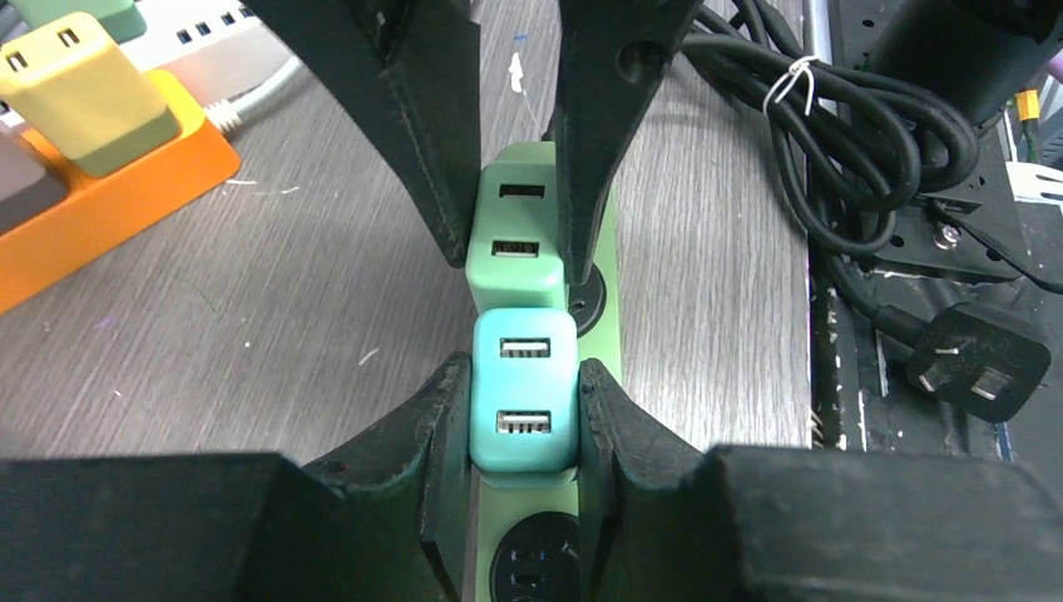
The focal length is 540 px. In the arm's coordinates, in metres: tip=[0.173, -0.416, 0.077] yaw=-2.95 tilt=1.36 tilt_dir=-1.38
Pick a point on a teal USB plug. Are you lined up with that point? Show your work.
Teal USB plug: at (525, 358)
Where the gripper would land if lowered vertically: (522, 369)
Error right in the picture ≈ 0.002 m
Error up in the picture ≈ -0.004 m
Picture right, in the arm's axes = (cos(yaw), sin(yaw)) = (cos(-2.95), sin(-2.95)) = (-0.982, -0.190)
Picture up, in the arm's axes = (-sin(yaw), cos(yaw)) = (0.190, -0.982)
Move = error right × picture right + error up × picture up = 0.002 × (-0.982, -0.190) + (-0.004) × (0.190, -0.982) = (-0.003, 0.004) m
Target = tip + move = (0.173, -0.416) + (-0.003, 0.004) = (0.170, -0.412) m
Distance to move = √((-0.003)² + 0.004²) = 0.005 m
Lined up (within 0.02 m)? 0.005 < 0.02, so yes
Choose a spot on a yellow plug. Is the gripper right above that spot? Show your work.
Yellow plug: at (79, 93)
Where the gripper would land if lowered vertically: (522, 369)
Error right in the picture ≈ -0.158 m
Error up in the picture ≈ 0.103 m
Picture right, in the arm's axes = (cos(yaw), sin(yaw)) = (cos(-2.95), sin(-2.95)) = (-0.982, -0.190)
Picture up, in the arm's axes = (-sin(yaw), cos(yaw)) = (0.190, -0.982)
Move = error right × picture right + error up × picture up = -0.158 × (-0.982, -0.190) + 0.103 × (0.190, -0.982) = (0.175, -0.071) m
Target = tip + move = (0.173, -0.416) + (0.175, -0.071) = (0.348, -0.487) m
Distance to move = √(0.175² + (-0.071)²) = 0.189 m
Lined up (within 0.02 m)? 0.189 ≥ 0.02, so no
